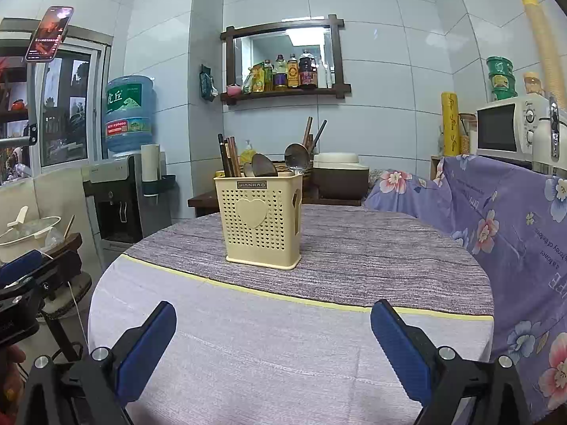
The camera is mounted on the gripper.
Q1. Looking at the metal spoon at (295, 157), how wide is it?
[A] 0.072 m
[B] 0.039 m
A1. B

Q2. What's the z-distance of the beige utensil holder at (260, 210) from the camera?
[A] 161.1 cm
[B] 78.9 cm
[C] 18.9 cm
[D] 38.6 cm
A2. D

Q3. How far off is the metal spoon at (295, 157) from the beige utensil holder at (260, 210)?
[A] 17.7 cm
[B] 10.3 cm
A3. B

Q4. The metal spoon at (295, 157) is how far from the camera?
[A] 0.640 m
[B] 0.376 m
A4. B

